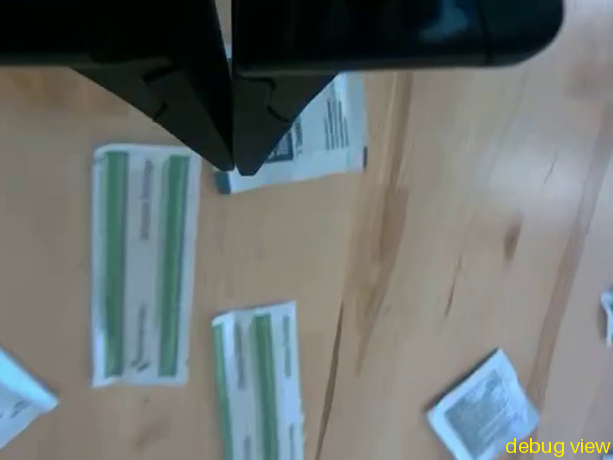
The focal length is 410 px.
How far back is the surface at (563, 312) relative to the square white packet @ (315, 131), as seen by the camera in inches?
3.0 in

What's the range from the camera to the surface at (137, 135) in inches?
5.2 in

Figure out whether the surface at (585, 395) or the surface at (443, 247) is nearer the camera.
the surface at (443, 247)

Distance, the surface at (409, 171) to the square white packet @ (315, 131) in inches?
1.8 in

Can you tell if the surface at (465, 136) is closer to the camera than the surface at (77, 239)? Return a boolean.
false

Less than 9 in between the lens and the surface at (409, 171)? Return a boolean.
true

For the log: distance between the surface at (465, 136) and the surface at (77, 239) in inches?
6.1 in

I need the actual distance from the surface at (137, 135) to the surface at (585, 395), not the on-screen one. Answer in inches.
11.0 in

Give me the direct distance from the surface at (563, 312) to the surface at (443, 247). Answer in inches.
3.6 in

